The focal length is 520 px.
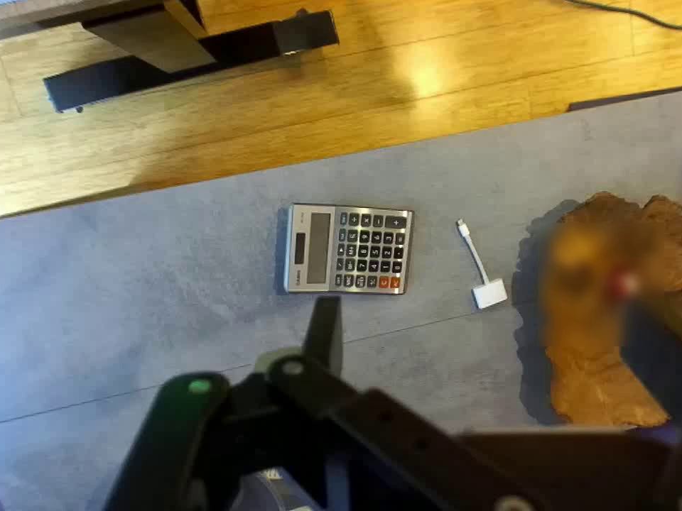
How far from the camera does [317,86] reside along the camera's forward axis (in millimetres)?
1316

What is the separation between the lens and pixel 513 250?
24.84 inches

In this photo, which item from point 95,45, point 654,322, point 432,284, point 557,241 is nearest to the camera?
point 654,322

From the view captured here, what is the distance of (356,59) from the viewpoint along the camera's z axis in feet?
4.295

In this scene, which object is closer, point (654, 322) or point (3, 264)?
point (654, 322)

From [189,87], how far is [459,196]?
35.83 inches

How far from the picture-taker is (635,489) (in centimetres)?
7.9

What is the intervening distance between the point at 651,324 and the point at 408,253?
1.569 feet

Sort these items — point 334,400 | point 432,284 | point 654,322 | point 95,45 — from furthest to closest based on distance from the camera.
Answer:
point 95,45 → point 432,284 → point 654,322 → point 334,400

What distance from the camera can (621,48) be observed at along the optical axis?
4.425 feet

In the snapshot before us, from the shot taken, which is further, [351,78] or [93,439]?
[351,78]

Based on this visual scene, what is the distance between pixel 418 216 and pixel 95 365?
410 mm

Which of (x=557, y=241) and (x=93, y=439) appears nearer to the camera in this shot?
(x=557, y=241)

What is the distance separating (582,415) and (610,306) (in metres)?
0.145

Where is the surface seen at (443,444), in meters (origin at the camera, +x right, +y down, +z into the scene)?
(0.017, 0.031, 0.084)

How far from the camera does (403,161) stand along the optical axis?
59.7cm

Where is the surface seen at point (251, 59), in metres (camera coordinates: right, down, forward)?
(-0.203, -0.447, 1.213)

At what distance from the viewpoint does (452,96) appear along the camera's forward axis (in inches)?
52.96

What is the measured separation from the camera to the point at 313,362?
120mm

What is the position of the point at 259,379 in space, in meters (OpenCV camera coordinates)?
(-0.019, 0.029, 0.123)

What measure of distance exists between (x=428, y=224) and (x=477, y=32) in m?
0.916

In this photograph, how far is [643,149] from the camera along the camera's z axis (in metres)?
0.618

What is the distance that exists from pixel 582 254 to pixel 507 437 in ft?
1.857
